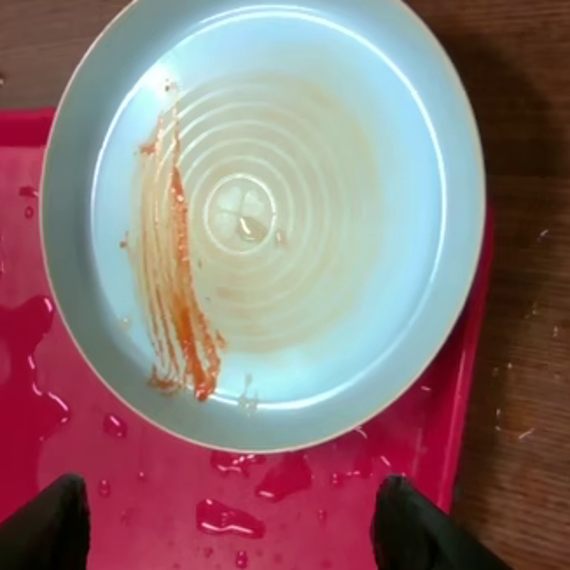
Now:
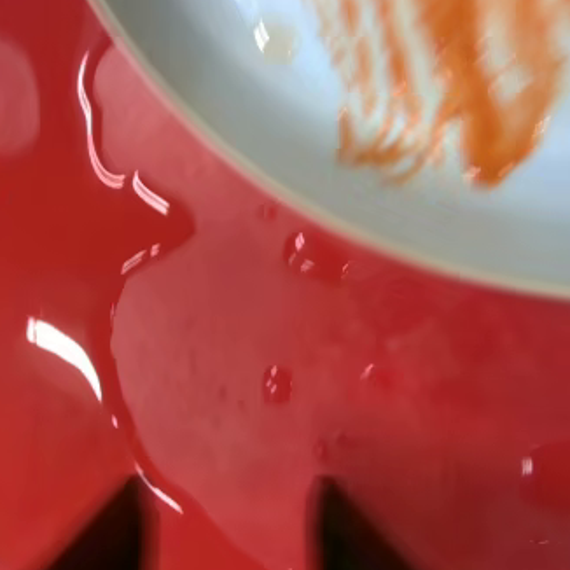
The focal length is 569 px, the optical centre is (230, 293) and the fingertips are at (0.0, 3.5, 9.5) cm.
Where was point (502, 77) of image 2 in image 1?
[203, 361]
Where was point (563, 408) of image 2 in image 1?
[203, 483]
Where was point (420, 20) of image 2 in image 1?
[176, 337]
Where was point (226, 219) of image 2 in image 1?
[84, 411]
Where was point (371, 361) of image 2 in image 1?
[139, 474]
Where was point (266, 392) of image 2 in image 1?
[101, 493]
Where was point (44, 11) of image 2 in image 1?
[16, 324]
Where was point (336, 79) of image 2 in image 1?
[152, 351]
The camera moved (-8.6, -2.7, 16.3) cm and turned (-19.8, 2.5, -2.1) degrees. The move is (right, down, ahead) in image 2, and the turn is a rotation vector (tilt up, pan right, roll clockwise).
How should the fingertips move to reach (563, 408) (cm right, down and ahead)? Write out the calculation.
Same point in image 1: (203, 483)
Lens distortion: small
With the camera's turn undone = (203, 483) rotated by (19.8, -2.5, 2.1) degrees = (177, 279)
Parallax in x = 177 - 563 = -386 px
Pixels from centre = 177 - 230 = -53 px
Depth = (focal length * move right - pixels from centre * move ahead) / parallax = (569 * (-8.6) - (-53) * 16.3) / (-386) = (-4893.4 - (-863.9)) / (-386) = -4029.5 / (-386) = 10.4 cm
Right of the camera = (x - centre x) * depth / focal length = (563 - 230) * 10.4 / 569 = 6.1 cm
Down from the camera = (y - centre y) * depth / focal length = (408 - 293) * 10.4 / 569 = 2.1 cm
Offset = (right, down, depth) - fingertips = (6.1, 2.1, 10.4) - (0.0, 3.5, 9.5) = (6.1, -1.4, 0.9) cm
Would closing now pinch that exact spot? no
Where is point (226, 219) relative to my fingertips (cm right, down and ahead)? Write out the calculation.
Same point in image 1: (84, 411)
Lens distortion: small
With the camera's turn undone = (84, 411) rotated by (19.8, -2.5, 2.1) degrees = (58, 206)
Parallax in x = 58 - 226 = -168 px
Pixels from centre = 58 - 230 = -172 px
Depth = (focal length * move right - pixels from centre * move ahead) / parallax = (569 * (-8.6) - (-172) * 16.3) / (-168) = (-4893.4 - (-2803.6)) / (-168) = -2089.8 / (-168) = 12.4 cm
Right of the camera = (x - centre x) * depth / focal length = (226 - 230) * 12.4 / 569 = -0.1 cm
Down from the camera = (y - centre y) * depth / focal length = (219 - 293) * 12.4 / 569 = -1.6 cm
Offset = (right, down, depth) - fingertips = (-0.1, -1.6, 12.4) - (0.0, 3.5, 9.5) = (-0.1, -5.1, 2.9) cm
Would closing now pinch that exact spot? no
